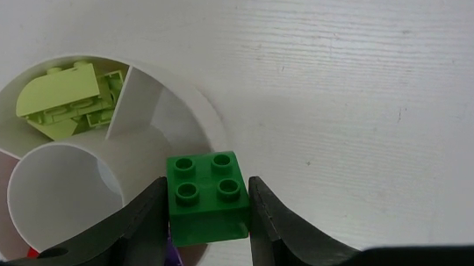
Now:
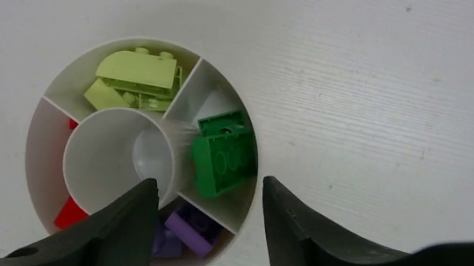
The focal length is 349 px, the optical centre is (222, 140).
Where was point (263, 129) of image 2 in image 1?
[229, 115]
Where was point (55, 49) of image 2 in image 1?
out of view
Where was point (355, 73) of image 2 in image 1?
[316, 38]
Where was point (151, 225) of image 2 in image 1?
on the gripper
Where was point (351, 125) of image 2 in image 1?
[321, 95]
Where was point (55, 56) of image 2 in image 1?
out of view
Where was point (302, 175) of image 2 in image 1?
[277, 156]
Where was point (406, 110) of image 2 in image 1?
[377, 70]
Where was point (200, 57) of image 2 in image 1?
[132, 68]
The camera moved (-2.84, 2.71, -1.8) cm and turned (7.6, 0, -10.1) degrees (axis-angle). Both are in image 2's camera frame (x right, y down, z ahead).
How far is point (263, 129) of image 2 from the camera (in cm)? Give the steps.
In image 1: (229, 115)
Lens distortion: small
Without the rotation = (229, 115) rotated by (-7.6, 0, 10.1) degrees = (229, 163)
Parallax in x = 229 - 263 = -34 px
Pixels from centre = 229 - 222 = 7 px
Depth = (focal length * move right - pixels from centre * move ahead) / parallax = (349 * (-2.84) - 7 * (-1.8)) / (-34) = (-991.16 - (-12.6)) / (-34) = -978.56 / (-34) = 28.8 cm
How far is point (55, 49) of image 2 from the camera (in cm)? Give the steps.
In image 1: out of view, so can't triangulate
Estimated depth ≈ 31.4 cm
